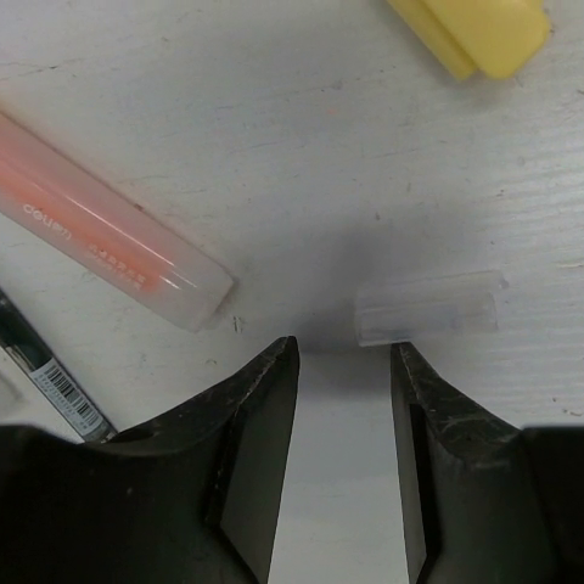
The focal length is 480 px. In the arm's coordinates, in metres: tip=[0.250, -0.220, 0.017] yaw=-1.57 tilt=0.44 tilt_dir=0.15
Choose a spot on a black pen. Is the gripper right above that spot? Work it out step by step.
Black pen: pixel (34, 359)
Where the gripper would land: (343, 344)
Gap right in the picture ≈ -0.106 m
Gap up in the picture ≈ -0.009 m
Picture right, in the arm's axes = (cos(yaw), sin(yaw)) = (cos(-1.57), sin(-1.57)) = (0.001, -1.000)
Picture up, in the arm's axes = (-sin(yaw), cos(yaw)) = (1.000, 0.001)
Move = gap right · picture right + gap up · picture up = -0.106 · (0.001, -1.000) + (-0.009) · (1.000, 0.001) = (-0.009, 0.106) m
Goal = tip + move = (0.250, -0.220) + (-0.009, 0.106) = (0.241, -0.114) m
Distance to move = √((-0.009)² + 0.106²) = 0.106 m
Lined up (within 0.02 m)? 0.106 ≥ 0.02, so no
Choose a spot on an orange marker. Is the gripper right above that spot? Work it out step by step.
Orange marker: pixel (100, 225)
Where the gripper would land: (343, 344)
Gap right in the picture ≈ -0.064 m
Gap up in the picture ≈ 0.042 m
Picture right, in the arm's axes = (cos(yaw), sin(yaw)) = (cos(-1.57), sin(-1.57)) = (0.001, -1.000)
Picture up, in the arm's axes = (-sin(yaw), cos(yaw)) = (1.000, 0.001)
Move = gap right · picture right + gap up · picture up = -0.064 · (0.001, -1.000) + 0.042 · (1.000, 0.001) = (0.042, 0.064) m
Goal = tip + move = (0.250, -0.220) + (0.042, 0.064) = (0.292, -0.156) m
Distance to move = √(0.042² + 0.064²) = 0.077 m
Lined up (within 0.02 m)? 0.077 ≥ 0.02, so no
